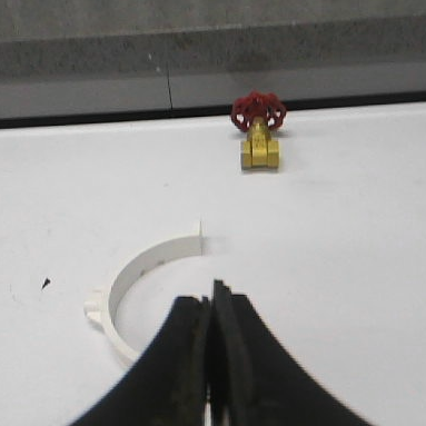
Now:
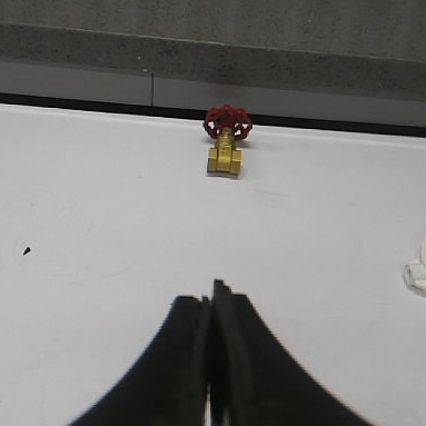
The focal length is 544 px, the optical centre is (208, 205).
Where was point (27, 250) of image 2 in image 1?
[46, 283]
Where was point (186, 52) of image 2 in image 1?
[201, 42]
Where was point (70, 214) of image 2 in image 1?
[92, 236]
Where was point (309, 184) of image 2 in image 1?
[362, 168]
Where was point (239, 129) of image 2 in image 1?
[272, 117]
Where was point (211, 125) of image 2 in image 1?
[240, 117]
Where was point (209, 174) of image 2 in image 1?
[244, 171]
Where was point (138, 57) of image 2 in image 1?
[149, 55]
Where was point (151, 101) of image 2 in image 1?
[170, 103]
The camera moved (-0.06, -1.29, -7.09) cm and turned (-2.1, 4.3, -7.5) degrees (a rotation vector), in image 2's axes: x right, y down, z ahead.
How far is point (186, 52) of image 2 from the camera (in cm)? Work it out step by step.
Match in image 1: (201, 42)
Lens distortion: small
Corrected for the turn = (201, 42) rotated by (2.1, -4.3, 7.5) degrees = (183, 17)
Disparity in y = 17 − 52 = -35 px
Pixels from centre = 17 − 205 = -188 px
Depth = (focal length × move down − pixels from centre × move ahead) / disparity = (544 × (-1.29) − (-188) × (-7.09)) / (-35) = (-701.76 − 1332.92) / (-35) = -2034.68 / (-35) = 58.1 cm
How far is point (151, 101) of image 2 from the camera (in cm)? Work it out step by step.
Match in image 1: (170, 103)
Lens distortion: small
Corrected for the turn = (170, 103) rotated by (2.1, -4.3, 7.5) degrees = (144, 75)
Disparity in y = 75 − 101 = -26 px
Pixels from centre = 75 − 205 = -130 px
Depth = (focal length × move down − pixels from centre × move ahead) / disparity = (544 × (-1.29) − (-130) × (-7.09)) / (-26) = (-701.76 − 921.7) / (-26) = -1623.46 / (-26) = 62.4 cm
